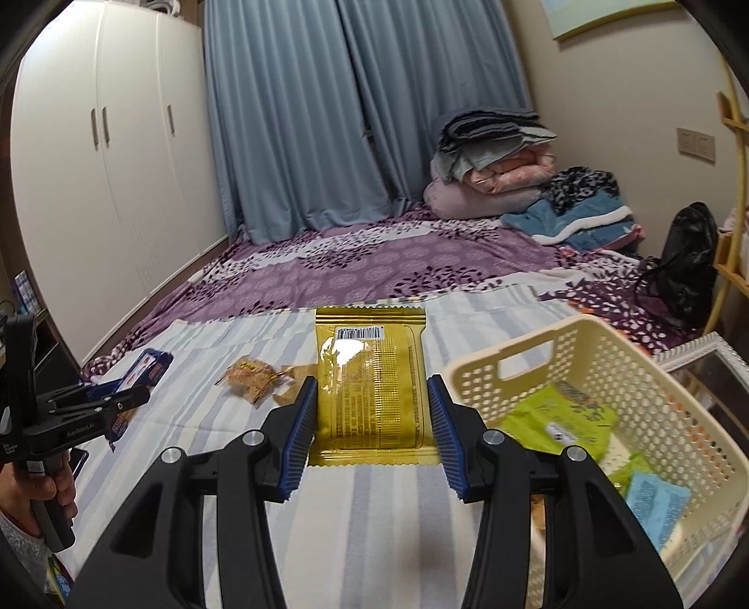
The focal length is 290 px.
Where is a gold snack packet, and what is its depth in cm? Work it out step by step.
Position in the image: (369, 380)
Opposite edges: (318, 386), (425, 385)
Apparent span = sqrt((425 - 318)^2 + (386 - 385)^2) = 107 px
Real span ≈ 4.3 cm
Depth = focal length * real span / apparent span = 290 * 4.3 / 107 = 11.7 cm
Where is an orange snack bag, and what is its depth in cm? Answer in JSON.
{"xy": [247, 375], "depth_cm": 39.6}
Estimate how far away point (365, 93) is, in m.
1.16
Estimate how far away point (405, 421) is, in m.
0.10
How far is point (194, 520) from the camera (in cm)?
4.9
